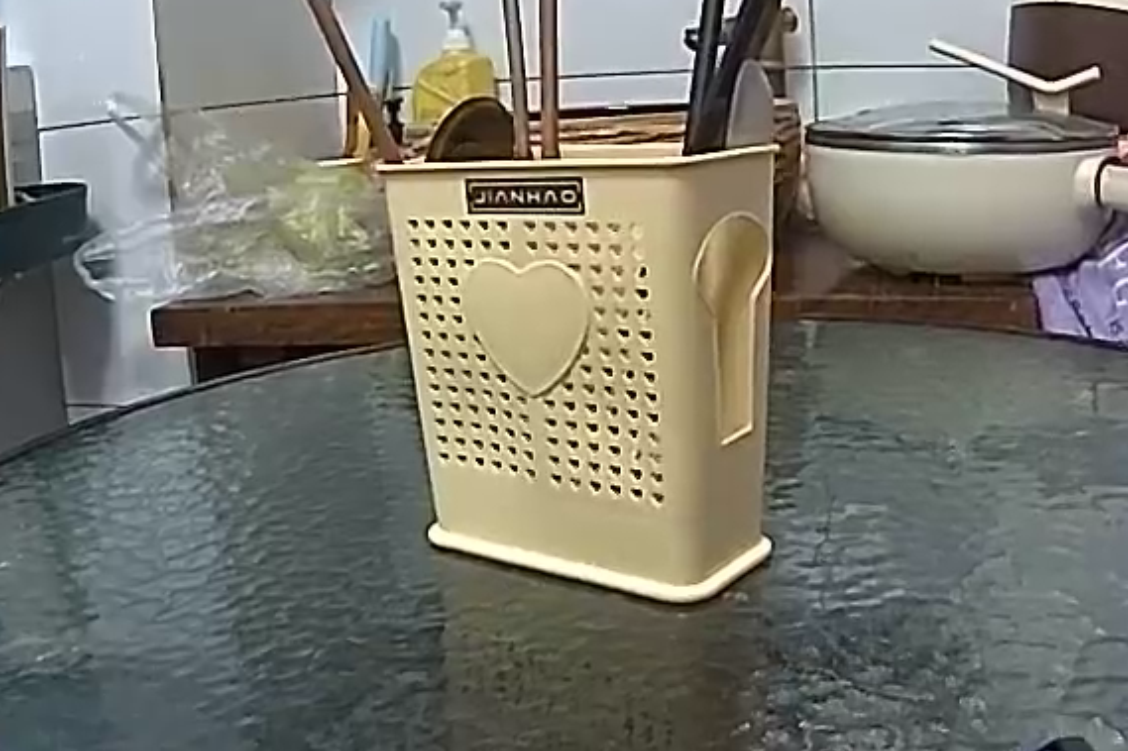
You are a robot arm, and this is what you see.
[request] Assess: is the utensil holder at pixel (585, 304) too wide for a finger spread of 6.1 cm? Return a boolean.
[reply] true
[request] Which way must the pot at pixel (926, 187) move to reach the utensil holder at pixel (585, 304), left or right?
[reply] left
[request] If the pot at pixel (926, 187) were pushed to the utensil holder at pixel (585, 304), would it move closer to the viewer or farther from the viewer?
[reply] closer
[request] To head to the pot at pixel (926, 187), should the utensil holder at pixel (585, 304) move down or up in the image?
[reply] up
